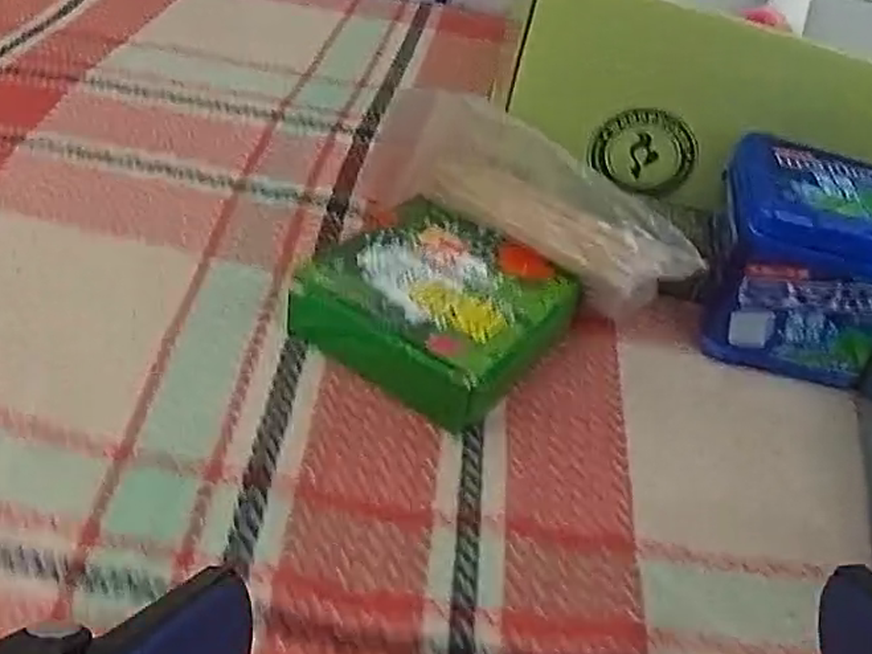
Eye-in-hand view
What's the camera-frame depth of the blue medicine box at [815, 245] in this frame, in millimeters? 269 millimeters
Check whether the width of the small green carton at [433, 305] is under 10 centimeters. Yes
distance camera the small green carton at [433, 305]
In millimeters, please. 255 millimeters
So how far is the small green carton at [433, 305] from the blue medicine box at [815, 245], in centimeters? 10.8 centimeters
